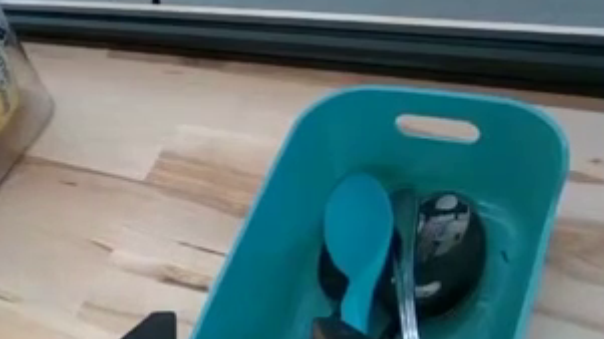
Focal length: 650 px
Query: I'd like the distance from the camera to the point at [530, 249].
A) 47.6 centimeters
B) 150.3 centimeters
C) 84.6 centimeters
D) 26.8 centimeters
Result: D
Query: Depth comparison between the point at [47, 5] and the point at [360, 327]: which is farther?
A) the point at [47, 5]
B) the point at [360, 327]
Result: A
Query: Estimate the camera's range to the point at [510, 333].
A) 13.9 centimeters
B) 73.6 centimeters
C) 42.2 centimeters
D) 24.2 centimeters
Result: D
